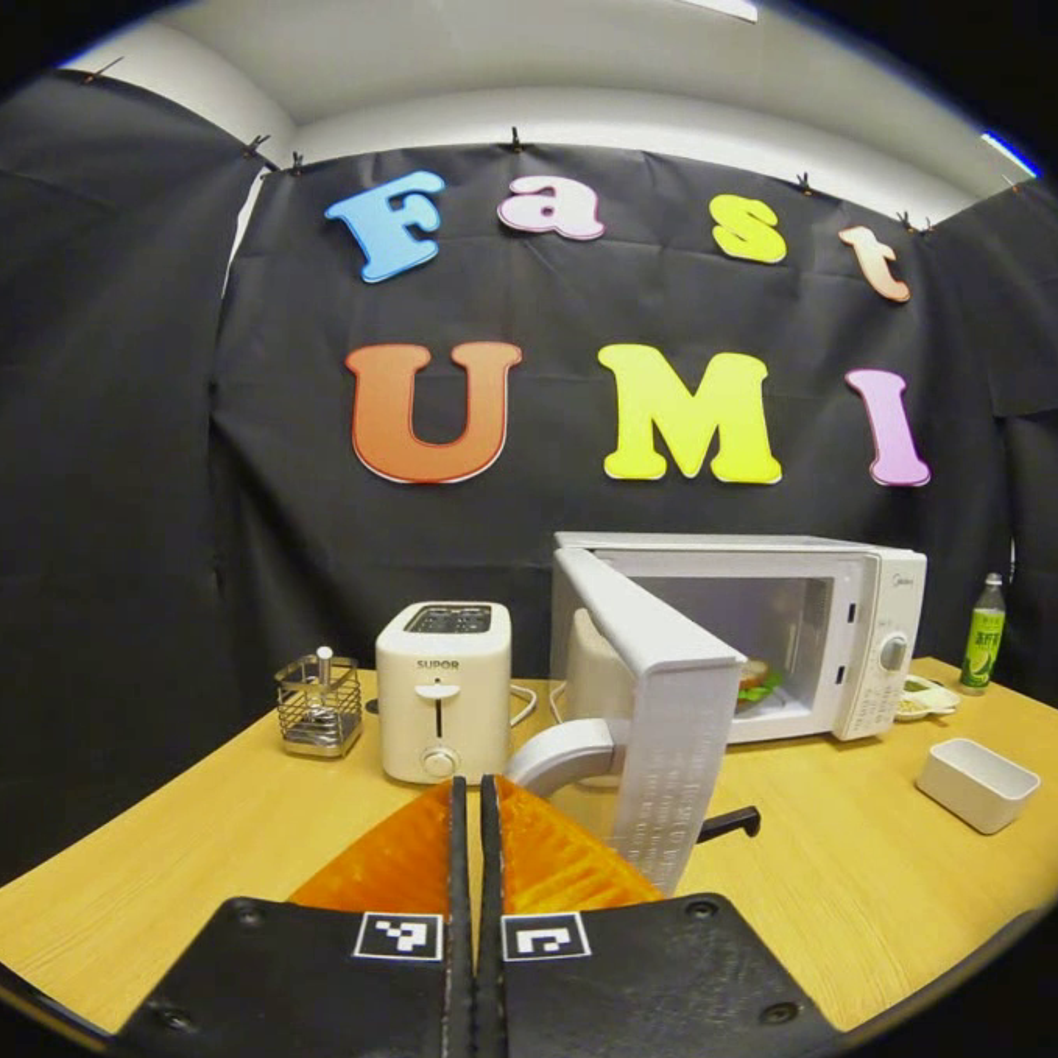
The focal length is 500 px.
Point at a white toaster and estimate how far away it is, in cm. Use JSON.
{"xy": [444, 641], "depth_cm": 40.9}
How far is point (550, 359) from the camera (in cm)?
81.1
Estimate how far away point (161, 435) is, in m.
0.658
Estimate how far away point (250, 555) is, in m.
0.811
